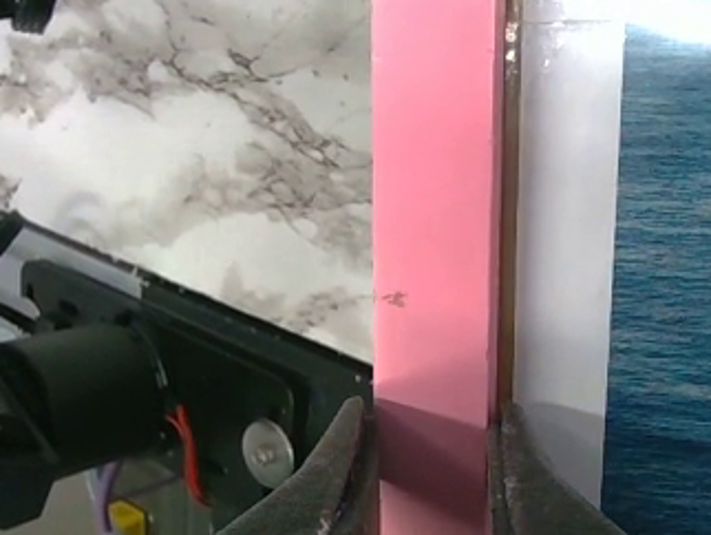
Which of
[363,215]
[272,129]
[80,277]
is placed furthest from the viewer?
[80,277]

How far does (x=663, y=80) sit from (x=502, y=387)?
0.06 metres

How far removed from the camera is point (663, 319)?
133mm

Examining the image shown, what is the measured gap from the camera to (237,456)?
376mm

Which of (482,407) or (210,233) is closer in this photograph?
(482,407)

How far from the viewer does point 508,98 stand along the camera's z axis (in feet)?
0.44

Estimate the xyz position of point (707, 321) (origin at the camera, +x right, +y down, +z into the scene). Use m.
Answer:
(0.055, 0.008, 0.130)

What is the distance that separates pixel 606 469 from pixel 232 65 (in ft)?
0.85

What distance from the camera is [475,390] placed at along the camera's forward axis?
0.14 metres

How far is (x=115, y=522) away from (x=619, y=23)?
408 mm

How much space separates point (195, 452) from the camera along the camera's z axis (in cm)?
39.5

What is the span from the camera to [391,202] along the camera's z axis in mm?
137

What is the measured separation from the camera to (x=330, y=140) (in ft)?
1.07

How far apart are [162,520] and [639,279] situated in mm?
355

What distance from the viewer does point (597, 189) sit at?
5.23 inches

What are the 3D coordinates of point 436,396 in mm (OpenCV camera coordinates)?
(13, 21, 140)

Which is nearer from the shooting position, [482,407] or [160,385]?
[482,407]

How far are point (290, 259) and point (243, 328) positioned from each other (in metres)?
0.04

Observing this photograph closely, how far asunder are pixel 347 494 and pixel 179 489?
0.34 metres

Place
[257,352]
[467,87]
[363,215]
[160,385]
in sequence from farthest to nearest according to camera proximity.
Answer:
[160,385] > [257,352] > [363,215] > [467,87]

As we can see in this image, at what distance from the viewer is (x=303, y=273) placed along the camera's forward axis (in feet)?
1.13

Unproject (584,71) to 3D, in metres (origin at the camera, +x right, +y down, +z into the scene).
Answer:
(0.035, -0.030, 0.130)
